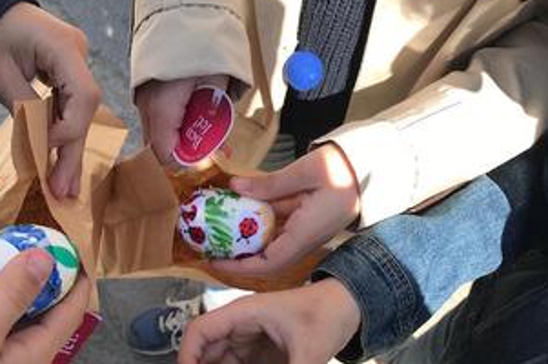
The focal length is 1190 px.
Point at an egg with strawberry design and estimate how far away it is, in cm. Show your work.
Location: (226, 224)
Opposite edges: (179, 217), (274, 230)
Apparent size = sqrt((274 - 179)^2 + (230 - 217)^2) = 96 px
Real size: about 5.5 cm
Depth = focal length * real size / apparent size = 1190 * 5.5 / 96 = 68.2 cm
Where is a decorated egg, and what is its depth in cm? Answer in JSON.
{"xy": [15, 246], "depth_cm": 61.7}
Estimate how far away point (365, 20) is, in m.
0.690
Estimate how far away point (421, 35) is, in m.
0.690
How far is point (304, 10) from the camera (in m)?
0.697
